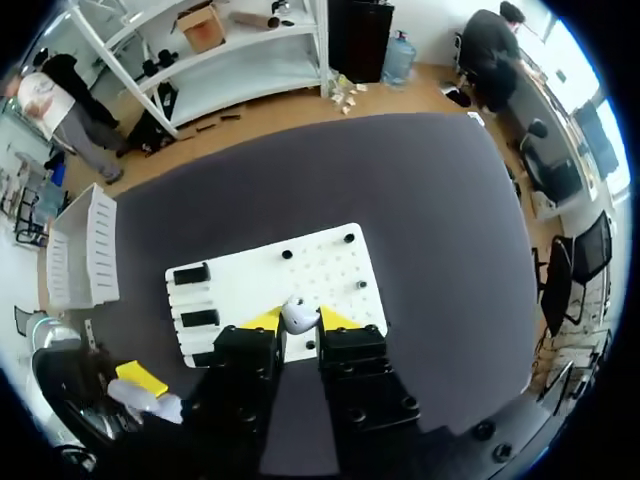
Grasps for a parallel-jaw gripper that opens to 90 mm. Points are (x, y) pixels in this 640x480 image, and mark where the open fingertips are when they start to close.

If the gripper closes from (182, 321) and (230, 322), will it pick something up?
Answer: Yes

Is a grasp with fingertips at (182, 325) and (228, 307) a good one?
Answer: Yes

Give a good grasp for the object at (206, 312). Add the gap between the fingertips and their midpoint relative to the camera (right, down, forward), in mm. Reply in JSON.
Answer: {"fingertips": [[201, 302], [207, 331]], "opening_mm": 42, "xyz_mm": [-142, 115, 250]}

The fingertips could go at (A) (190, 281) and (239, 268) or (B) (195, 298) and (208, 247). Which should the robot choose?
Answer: B

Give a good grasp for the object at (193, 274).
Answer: [[194, 261], [197, 290]]

